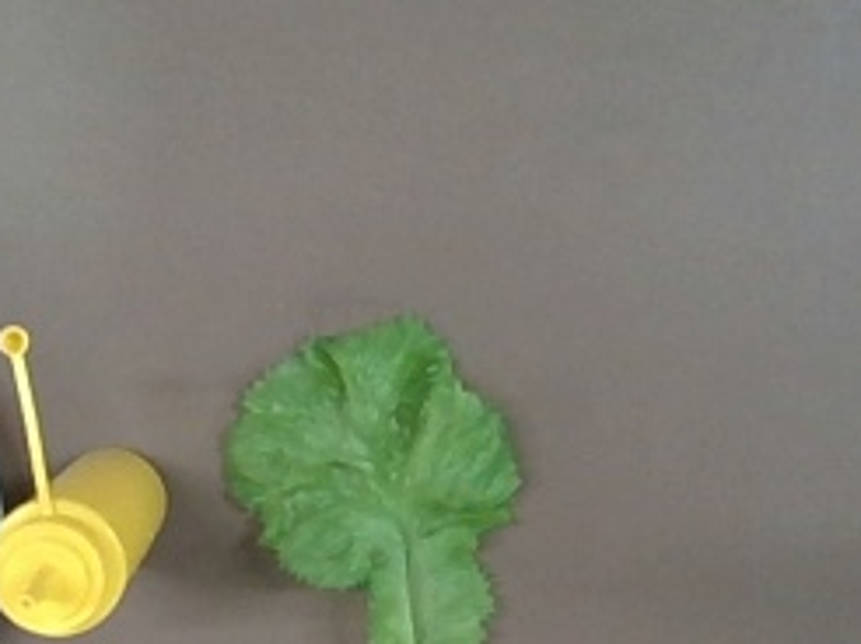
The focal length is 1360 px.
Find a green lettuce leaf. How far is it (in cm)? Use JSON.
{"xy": [376, 474], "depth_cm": 57.2}
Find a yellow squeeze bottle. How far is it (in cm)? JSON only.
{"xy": [64, 547], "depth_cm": 44.1}
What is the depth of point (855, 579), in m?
0.60
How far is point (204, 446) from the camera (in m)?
0.59
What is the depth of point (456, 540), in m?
0.58
